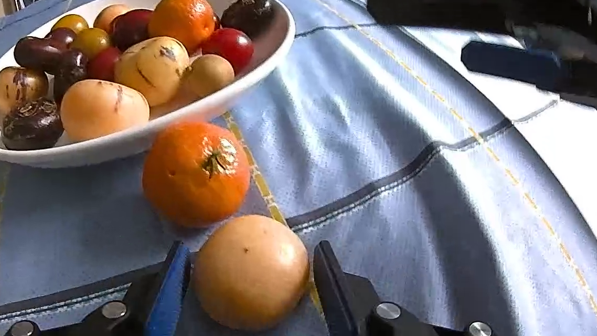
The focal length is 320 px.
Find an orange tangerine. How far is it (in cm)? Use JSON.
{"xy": [197, 171], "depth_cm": 12.0}
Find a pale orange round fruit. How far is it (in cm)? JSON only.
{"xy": [252, 272], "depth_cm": 10.1}
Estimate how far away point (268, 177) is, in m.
0.164
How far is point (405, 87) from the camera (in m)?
0.213
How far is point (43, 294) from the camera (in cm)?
12.1
